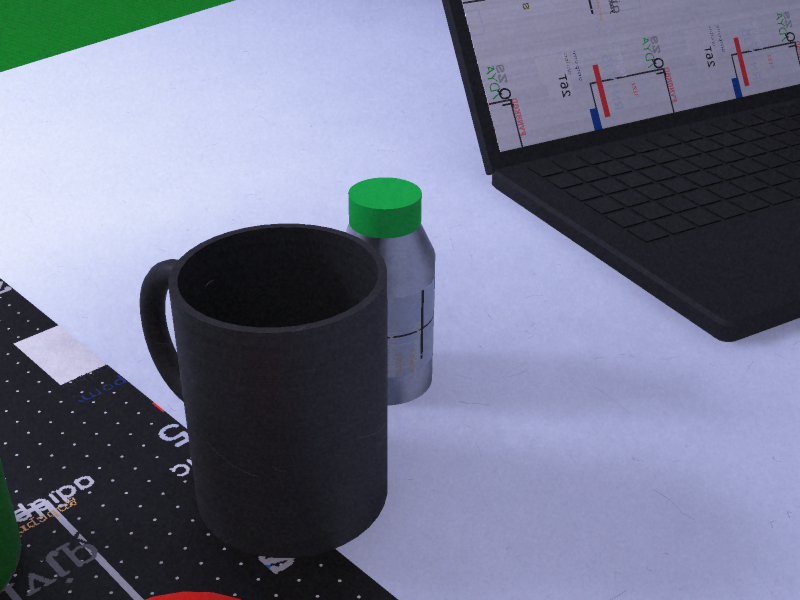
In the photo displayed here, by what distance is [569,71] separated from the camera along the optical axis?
2.149ft

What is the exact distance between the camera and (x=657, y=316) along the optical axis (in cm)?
50.7

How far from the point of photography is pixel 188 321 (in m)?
0.325

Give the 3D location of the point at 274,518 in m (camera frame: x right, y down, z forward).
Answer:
(-0.044, 0.076, 0.355)

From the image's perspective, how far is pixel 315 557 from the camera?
36.5cm

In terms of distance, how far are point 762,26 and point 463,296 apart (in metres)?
0.362

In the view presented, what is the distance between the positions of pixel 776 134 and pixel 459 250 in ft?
0.852

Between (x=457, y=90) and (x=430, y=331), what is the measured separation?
38.7 centimetres

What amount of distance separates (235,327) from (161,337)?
0.314 ft

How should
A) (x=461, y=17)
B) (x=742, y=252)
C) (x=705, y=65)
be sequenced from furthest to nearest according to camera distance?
(x=705, y=65), (x=461, y=17), (x=742, y=252)

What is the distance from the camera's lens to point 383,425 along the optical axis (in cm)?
36.7

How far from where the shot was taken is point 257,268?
15.01 inches

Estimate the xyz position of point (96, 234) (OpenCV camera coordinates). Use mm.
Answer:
(-173, -37, 578)

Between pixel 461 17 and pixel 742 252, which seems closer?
pixel 742 252

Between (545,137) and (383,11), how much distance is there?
38.1 cm

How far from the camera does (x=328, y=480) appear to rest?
35.1 cm

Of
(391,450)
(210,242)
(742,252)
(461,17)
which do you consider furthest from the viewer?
(461,17)

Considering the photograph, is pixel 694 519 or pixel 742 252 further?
pixel 742 252

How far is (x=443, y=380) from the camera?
460 mm

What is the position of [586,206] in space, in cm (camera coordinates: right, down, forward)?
(10.8, -5.4, 58.5)

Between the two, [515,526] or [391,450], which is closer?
[515,526]

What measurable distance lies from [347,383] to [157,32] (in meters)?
0.660

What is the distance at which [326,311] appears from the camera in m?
0.391
